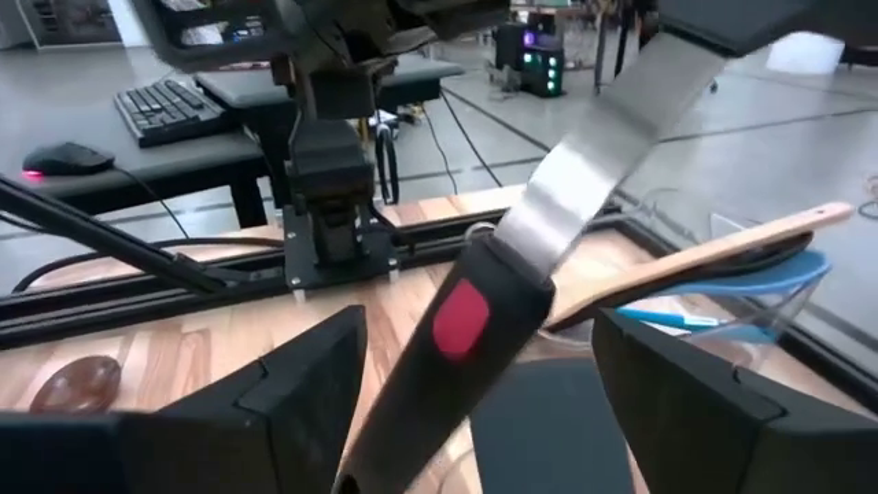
### I'm curious how long the silver blade is. Reply in plain English.
It comes to about 6.1 cm.

### Jaw opening for the silver blade? Reply in plain English.
About 1.7 cm across.

### distance from camera to the silver blade? Reply in plain English.
Somewhere near 10.4 cm.

### What distance is the black handle from the camera at? Reply in plain English.
It's 11.4 cm away.

